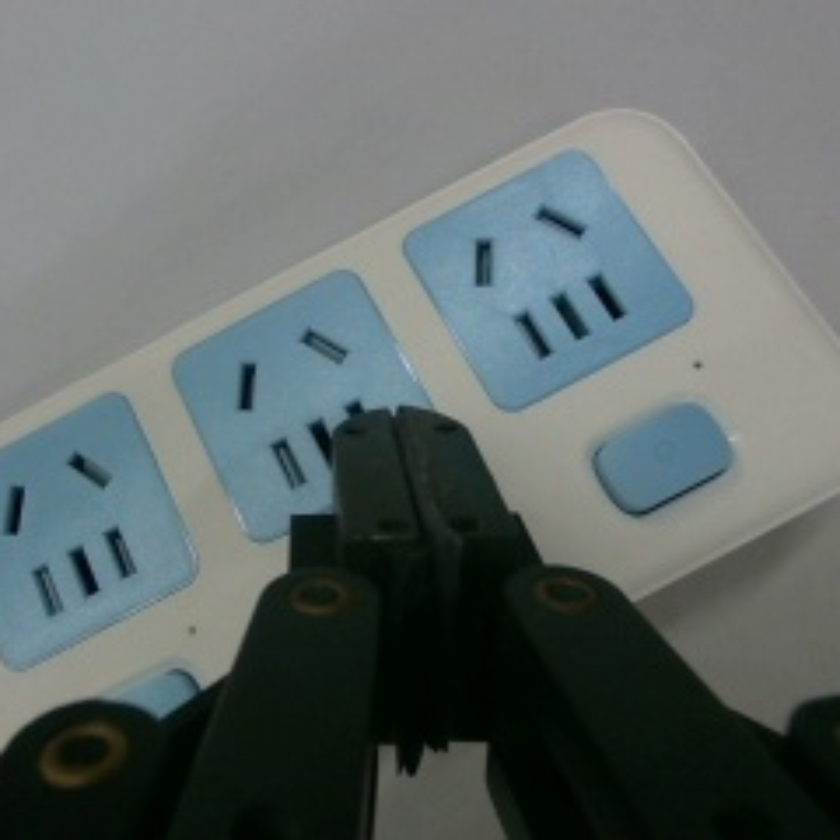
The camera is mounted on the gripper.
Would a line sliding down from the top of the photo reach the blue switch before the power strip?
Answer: no
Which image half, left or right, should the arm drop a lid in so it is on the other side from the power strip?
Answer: left
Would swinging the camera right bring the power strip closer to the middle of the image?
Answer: yes
